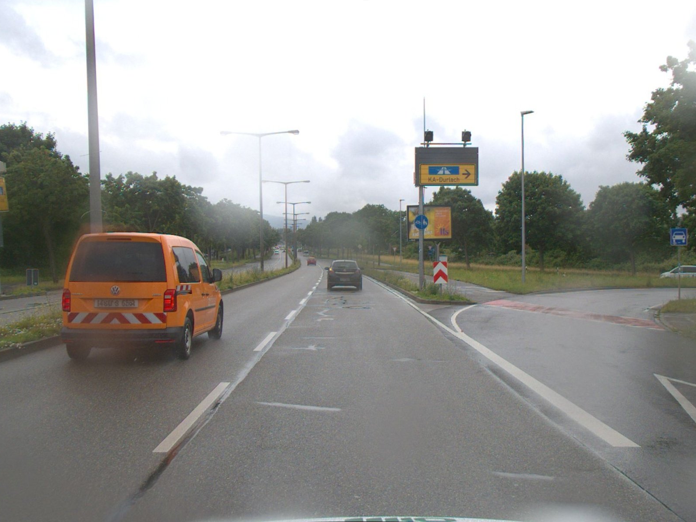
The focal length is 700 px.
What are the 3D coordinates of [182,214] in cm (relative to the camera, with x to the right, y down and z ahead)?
(-1723, -456, 7326)

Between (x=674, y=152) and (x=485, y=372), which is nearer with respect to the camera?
(x=485, y=372)

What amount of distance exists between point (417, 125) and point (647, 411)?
22419 mm

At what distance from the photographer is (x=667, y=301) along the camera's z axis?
25.8 meters

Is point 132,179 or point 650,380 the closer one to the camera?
point 650,380

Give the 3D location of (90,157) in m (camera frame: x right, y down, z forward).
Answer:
(-5.91, -2.26, 16.26)

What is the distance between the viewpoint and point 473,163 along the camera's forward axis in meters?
28.7

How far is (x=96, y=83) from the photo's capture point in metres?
16.3

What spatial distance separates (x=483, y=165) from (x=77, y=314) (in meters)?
22.1

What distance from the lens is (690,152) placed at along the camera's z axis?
2804cm

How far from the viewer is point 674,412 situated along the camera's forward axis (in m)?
7.27

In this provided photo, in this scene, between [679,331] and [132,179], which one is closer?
[679,331]

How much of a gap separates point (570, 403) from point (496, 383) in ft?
4.03

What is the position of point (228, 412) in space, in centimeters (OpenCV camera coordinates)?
(-118, 142, 696)

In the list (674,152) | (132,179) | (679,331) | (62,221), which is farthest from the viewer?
(132,179)

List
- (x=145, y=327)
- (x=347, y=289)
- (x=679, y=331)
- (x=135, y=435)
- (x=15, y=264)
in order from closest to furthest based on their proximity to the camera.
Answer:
(x=135, y=435) < (x=145, y=327) < (x=679, y=331) < (x=347, y=289) < (x=15, y=264)

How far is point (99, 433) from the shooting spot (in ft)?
20.5

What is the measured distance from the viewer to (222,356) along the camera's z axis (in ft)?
35.8

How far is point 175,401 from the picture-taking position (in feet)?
24.4

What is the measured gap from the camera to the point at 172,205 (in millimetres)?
72337

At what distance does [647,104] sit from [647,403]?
1286 inches

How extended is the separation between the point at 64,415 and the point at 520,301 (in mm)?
22549

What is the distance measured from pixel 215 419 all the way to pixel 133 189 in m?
66.8
